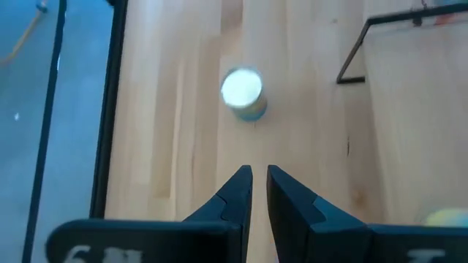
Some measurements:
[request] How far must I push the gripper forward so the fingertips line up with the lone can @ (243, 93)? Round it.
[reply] Still 28 cm.
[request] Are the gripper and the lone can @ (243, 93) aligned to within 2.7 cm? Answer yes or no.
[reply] Yes
